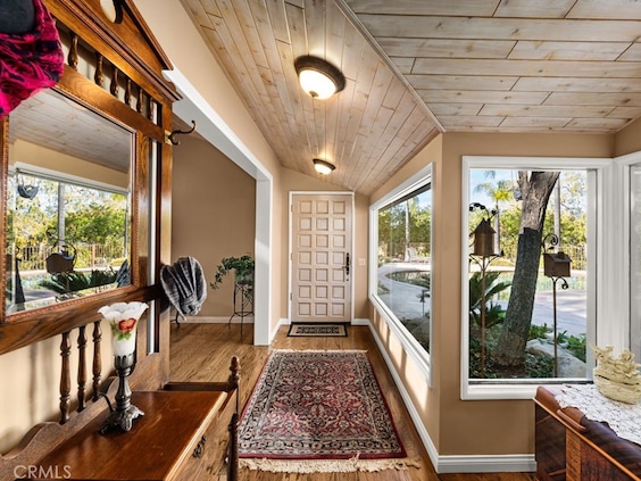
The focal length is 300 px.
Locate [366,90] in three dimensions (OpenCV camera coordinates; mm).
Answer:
(273, -882, 1772)

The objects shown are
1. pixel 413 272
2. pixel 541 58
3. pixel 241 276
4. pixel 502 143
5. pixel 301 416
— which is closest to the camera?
pixel 541 58

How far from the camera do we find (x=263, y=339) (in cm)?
399

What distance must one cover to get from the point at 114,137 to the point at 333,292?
418 cm

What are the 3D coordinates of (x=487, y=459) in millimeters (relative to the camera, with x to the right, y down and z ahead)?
(1022, 1344, 1833)

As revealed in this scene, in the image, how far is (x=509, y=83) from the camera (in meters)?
1.45

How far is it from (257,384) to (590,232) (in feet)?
9.51

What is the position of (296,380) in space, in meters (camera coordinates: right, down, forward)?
(-0.23, 1.37, 2.97)

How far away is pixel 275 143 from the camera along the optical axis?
382 centimetres

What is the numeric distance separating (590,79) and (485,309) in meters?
1.37

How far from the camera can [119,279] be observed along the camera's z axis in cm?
114

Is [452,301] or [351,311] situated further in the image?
[351,311]

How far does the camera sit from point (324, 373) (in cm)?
310

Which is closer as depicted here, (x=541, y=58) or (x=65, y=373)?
(x=65, y=373)

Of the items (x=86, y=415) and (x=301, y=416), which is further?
(x=301, y=416)

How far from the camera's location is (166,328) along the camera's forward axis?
55.4 inches

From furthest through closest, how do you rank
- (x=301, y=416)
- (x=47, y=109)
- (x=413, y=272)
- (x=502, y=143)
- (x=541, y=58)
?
(x=413, y=272), (x=301, y=416), (x=502, y=143), (x=541, y=58), (x=47, y=109)

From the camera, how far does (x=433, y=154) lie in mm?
1986

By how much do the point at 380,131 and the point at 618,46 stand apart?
1.30 metres

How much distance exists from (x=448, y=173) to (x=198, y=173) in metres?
4.48

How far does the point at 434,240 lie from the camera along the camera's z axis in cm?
198

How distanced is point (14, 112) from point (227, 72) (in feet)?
5.55

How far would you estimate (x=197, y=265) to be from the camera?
4.54 feet
